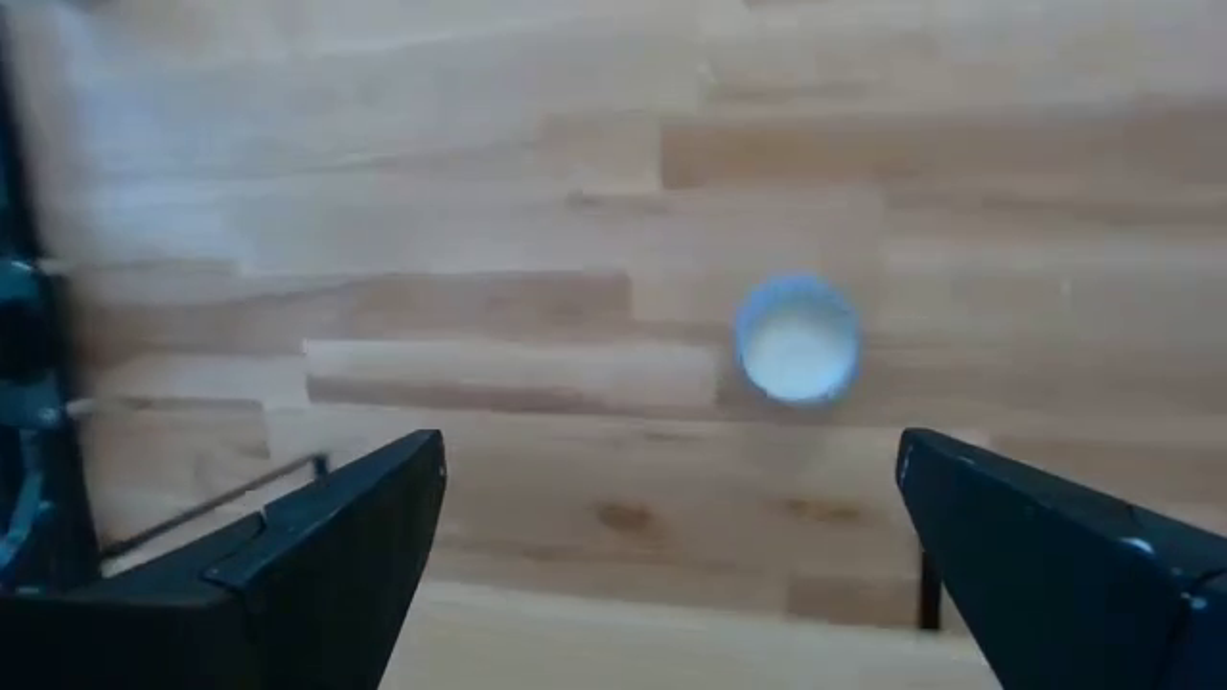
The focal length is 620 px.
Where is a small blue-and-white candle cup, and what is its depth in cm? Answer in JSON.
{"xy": [794, 328], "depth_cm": 31.8}
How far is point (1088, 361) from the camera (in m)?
0.313
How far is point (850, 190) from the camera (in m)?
0.325
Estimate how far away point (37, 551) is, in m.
0.468
